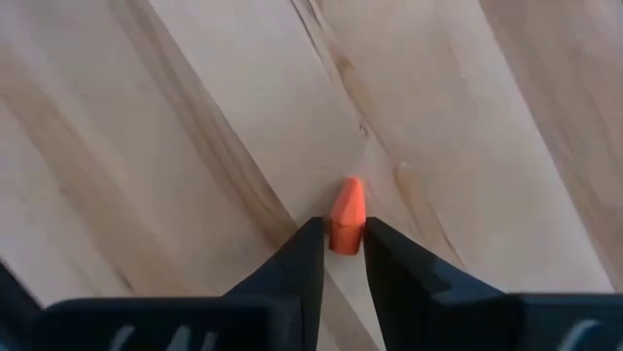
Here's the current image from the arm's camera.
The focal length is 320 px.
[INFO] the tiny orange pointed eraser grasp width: 12 mm
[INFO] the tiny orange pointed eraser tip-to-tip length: 24 mm
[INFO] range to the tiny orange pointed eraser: 99 mm
